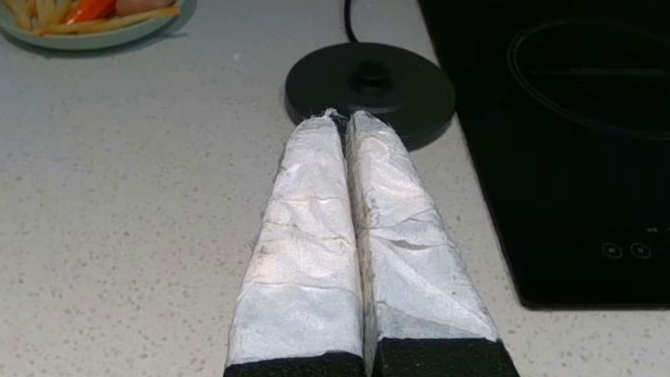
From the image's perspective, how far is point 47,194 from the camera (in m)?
0.45

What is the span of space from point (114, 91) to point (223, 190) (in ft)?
0.52

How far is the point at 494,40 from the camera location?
0.62 metres

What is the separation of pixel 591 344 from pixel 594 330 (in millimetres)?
10

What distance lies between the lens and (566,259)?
1.404ft

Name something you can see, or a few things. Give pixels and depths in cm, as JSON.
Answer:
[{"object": "table", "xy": [46, 219], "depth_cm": 42.9}, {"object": "flat round dark-grey base disc", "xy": [369, 87], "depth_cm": 53.0}]

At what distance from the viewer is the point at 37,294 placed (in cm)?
38.5

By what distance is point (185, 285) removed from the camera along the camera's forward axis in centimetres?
39.9

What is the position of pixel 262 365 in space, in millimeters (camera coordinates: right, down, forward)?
(-9, 21, 78)

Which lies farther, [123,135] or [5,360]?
[123,135]

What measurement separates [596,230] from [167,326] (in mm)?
287

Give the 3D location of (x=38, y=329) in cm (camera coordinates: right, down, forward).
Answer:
(-17.5, 8.3, 36.9)

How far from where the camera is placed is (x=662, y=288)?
0.42 m

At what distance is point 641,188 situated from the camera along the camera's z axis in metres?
0.48

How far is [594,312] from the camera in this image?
404 millimetres

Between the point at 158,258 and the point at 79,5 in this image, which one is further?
the point at 79,5

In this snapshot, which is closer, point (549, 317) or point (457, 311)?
point (457, 311)
